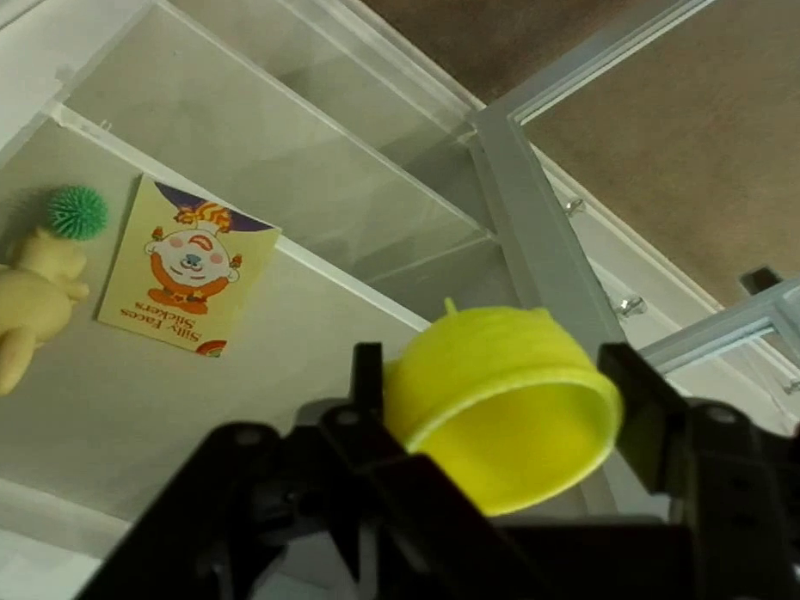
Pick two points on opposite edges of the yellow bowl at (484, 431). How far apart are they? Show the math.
Real span ≈ 5.6 cm
Endpoints: (424, 330), (581, 479)
Span in the image = √((581 - 424)² + (479 - 330)²) = 216 px
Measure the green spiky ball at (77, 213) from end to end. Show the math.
Real span ≈ 3.7 cm
Endpoints: (77, 186), (77, 240)
Span in the image = 240 - 186 = 54 px
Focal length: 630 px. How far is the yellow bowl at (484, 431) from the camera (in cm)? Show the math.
Depth = focal length · real span / span in the image = 630 · 5.6 / 216 = 16.3 cm
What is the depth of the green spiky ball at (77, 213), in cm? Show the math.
Depth = focal length · real span / span in the image = 630 · 3.7 / 54 = 43.2 cm
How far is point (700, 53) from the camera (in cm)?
107.2
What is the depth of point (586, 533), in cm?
9.5
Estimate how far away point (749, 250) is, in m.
1.335
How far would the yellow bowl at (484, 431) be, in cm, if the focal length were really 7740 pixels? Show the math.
Depth = focal length · real span / span in the image = 7740 · 5.6 / 216 = 200.7 cm
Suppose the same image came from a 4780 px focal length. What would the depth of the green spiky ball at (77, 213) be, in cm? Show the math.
Depth = focal length · real span / span in the image = 4780 · 3.7 / 54 = 327.5 cm
